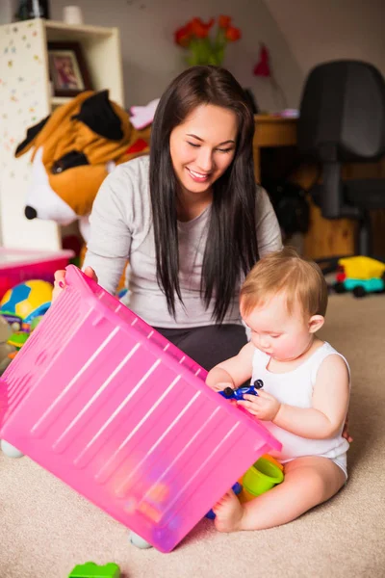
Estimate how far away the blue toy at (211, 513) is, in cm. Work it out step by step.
Opposite edges: (241, 485), (208, 519)
Real size ≈ 7.4 cm
Size in the image = √((241 - 208)² + (519 - 485)²) = 47 px
Focal length ≈ 640 px
Distance from the camera = focal length × real size / size in the image = 640 × 7.4 / 47 = 100.8 cm
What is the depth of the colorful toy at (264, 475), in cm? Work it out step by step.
Opposite edges: (239, 497), (283, 468)
Real size ≈ 8.2 cm
Size in the image = √((283 - 239)² + (497 - 468)²) = 53 px
Distance from the camera = focal length × real size / size in the image = 640 × 8.2 / 53 = 99.0 cm
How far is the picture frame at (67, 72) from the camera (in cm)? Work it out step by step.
Opposite edges: (70, 42), (70, 97)
Real size ≈ 20.5 cm
Size in the image = 97 - 42 = 55 px
Distance from the camera = focal length × real size / size in the image = 640 × 20.5 / 55 = 238.5 cm
